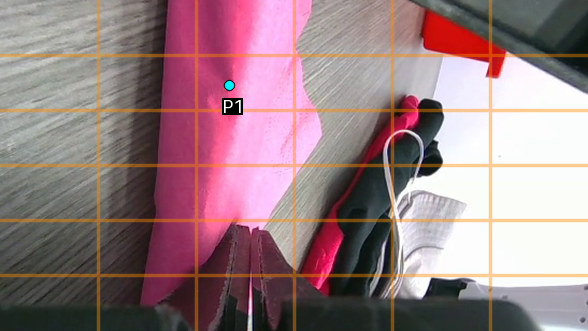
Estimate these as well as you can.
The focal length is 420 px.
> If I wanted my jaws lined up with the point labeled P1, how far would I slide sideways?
0.003 meters to the left.
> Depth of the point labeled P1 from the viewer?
0.096 meters.
